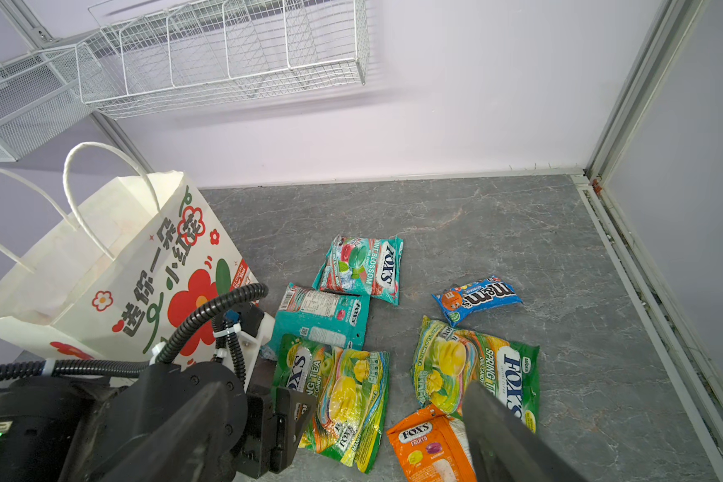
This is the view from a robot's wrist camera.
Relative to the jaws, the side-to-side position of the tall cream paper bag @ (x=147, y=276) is 21.4 cm to the left.
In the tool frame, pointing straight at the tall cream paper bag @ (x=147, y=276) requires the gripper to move down.
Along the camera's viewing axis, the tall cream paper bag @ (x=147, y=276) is 30.8 cm out.
